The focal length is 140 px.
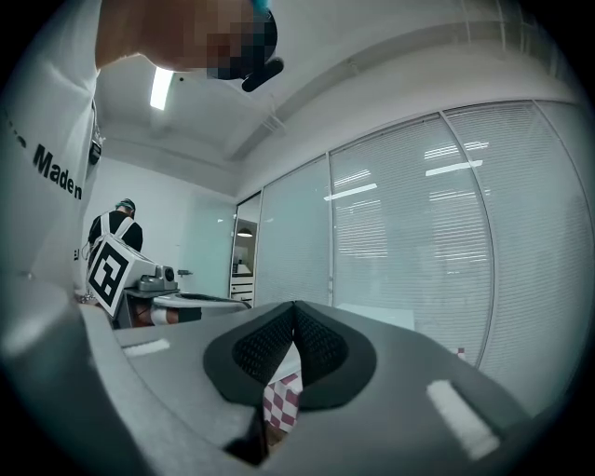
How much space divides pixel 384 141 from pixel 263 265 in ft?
6.72

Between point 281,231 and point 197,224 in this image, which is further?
point 197,224

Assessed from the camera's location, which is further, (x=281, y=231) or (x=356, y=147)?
(x=281, y=231)

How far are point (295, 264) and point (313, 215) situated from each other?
0.56 meters

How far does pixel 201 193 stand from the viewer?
2.46 meters

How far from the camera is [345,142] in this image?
1.26 m

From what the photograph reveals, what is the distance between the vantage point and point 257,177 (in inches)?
97.74

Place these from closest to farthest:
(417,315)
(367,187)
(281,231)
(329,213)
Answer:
(417,315) < (367,187) < (329,213) < (281,231)

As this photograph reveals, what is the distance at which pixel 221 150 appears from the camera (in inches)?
109.45

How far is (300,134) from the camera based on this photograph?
71.67 inches

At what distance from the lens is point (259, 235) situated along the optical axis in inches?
84.17

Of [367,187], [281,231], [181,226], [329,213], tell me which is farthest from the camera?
[181,226]

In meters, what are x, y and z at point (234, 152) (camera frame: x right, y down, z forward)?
(-1.477, -1.991, 2.792)

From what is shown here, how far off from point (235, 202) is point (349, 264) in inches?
111.15

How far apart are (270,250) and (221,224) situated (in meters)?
1.57

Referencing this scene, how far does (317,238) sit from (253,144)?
2.77 m

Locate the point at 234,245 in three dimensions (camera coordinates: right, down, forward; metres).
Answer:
(-1.366, 0.165, 2.876)

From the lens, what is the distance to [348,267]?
1130mm

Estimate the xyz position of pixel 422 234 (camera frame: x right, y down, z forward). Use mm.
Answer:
(865, -21, 786)

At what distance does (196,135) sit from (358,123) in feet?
10.74

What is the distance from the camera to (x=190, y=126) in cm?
202.8

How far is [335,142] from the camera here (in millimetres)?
1378

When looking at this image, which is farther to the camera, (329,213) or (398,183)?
(329,213)
